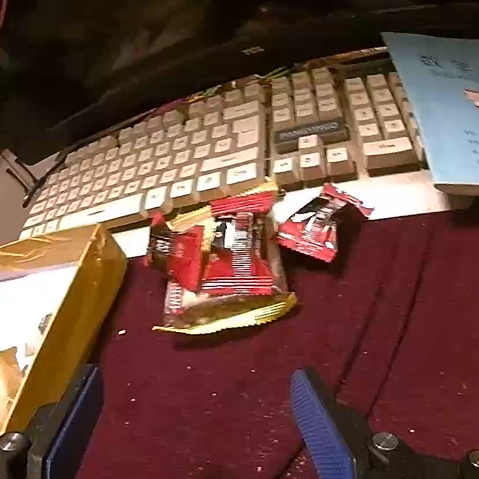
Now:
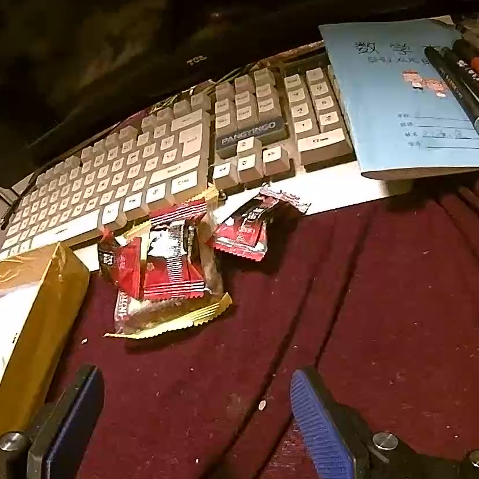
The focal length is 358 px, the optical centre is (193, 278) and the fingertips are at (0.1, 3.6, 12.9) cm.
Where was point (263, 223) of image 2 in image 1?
[332, 223]
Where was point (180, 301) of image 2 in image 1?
[244, 297]
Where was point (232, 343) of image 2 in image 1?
[296, 345]
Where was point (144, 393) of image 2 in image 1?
[198, 393]
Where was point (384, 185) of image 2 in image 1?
[446, 199]
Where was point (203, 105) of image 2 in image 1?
[258, 97]
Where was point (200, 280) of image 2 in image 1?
[268, 277]
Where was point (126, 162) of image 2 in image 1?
[173, 147]
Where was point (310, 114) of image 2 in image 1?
[374, 119]
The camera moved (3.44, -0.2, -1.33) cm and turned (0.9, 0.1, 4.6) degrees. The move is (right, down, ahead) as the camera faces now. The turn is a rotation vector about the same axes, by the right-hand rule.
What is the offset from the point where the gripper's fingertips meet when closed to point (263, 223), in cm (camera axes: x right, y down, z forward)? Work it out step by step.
Match in image 1: (332, 223)
Lens distortion: too large to triangulate
Depth ≈ 20.0 cm
Right of the camera = (x - centre x) · depth / focal length = (263 - 193) · 20.0 / 358 = 3.9 cm
Down from the camera = (y - centre y) · depth / focal length = (223 - 278) · 20.0 / 358 = -3.1 cm
Offset = (right, down, depth) - fingertips = (3.9, -3.1, 20.0) - (0.1, 3.6, 12.9) = (3.8, -6.7, 7.1) cm
Between the fingers? no
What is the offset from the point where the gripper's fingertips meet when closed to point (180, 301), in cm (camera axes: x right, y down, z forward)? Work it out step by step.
Match in image 1: (244, 297)
Lens distortion: small
Without the rotation = (244, 297) rotated by (-0.9, -0.1, -4.6) degrees = (245, 299)
Parallax in x = 245 - 180 = 65 px
Pixels from centre = 245 - 193 = 52 px
Depth = (focal length · move right - pixels from centre · move ahead) / parallax = (358 · 3.44 - 52 · (-1.33)) / 65 = (1231.52 - (-69.16)) / 65 = 1300.68 / 65 = 20.0 cm
Right of the camera = (x - centre x) · depth / focal length = (180 - 193) · 20.0 / 358 = -0.7 cm
Down from the camera = (y - centre y) · depth / focal length = (301 - 278) · 20.0 / 358 = 1.3 cm
Offset = (right, down, depth) - fingertips = (-0.7, 1.3, 20.0) - (0.1, 3.6, 12.9) = (-0.8, -2.3, 7.1) cm
Between the fingers? no
